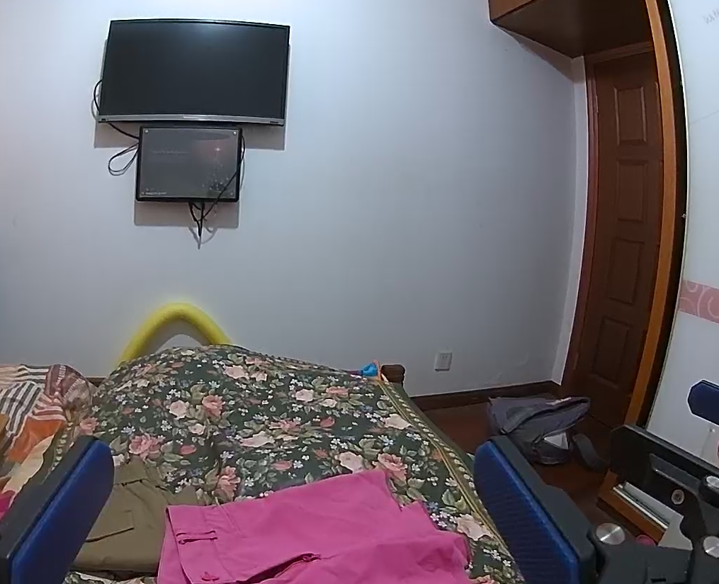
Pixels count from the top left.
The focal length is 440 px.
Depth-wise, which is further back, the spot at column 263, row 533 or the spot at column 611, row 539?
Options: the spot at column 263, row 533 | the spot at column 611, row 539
the spot at column 263, row 533
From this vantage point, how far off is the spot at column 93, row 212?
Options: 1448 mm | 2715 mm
1448 mm
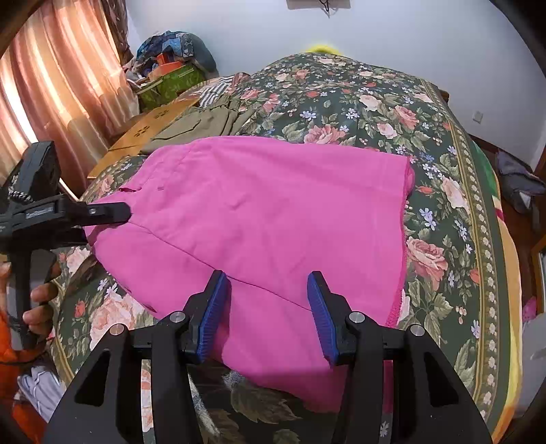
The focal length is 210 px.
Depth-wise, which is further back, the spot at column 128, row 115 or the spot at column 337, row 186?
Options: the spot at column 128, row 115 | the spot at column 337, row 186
the spot at column 128, row 115
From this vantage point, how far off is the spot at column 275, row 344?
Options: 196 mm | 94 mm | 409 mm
94 mm
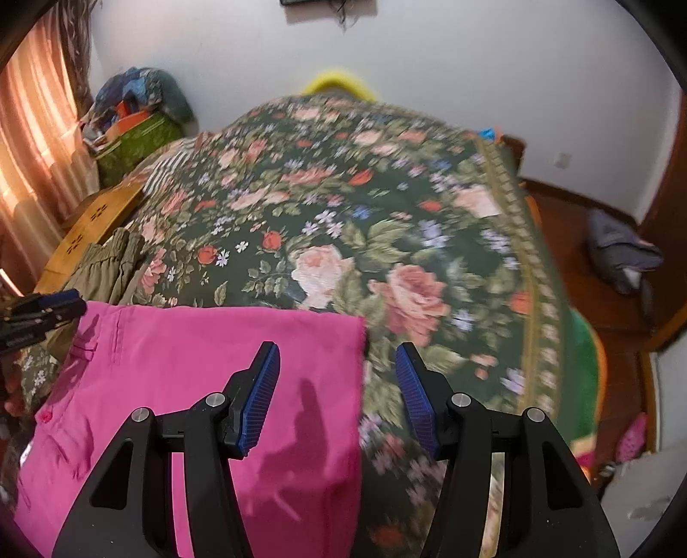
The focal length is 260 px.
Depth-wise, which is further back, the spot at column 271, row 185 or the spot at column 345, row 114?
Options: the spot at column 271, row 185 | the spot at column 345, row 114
the spot at column 345, row 114
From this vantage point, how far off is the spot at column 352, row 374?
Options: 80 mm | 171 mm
171 mm
